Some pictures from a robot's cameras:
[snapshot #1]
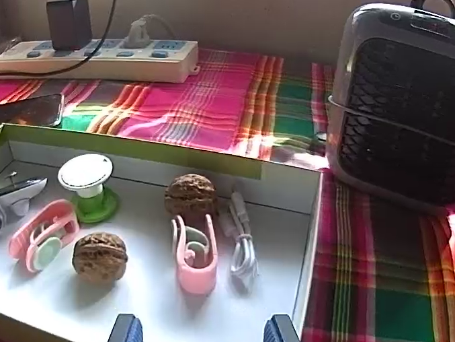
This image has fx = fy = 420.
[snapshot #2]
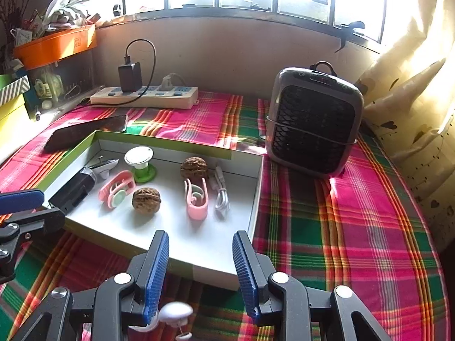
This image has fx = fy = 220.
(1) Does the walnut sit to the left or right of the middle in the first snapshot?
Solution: left
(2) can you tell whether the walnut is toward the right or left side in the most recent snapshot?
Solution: left
